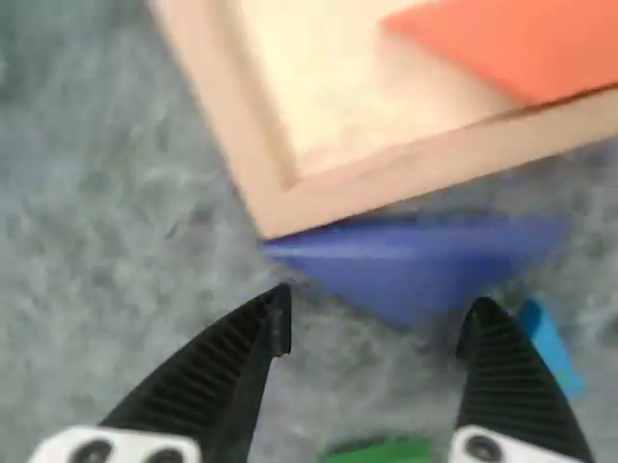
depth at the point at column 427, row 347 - 129 millimeters
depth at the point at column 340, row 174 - 98 millimeters
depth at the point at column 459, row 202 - 110 millimeters
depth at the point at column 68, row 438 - 70 millimeters
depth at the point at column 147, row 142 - 103 millimeters
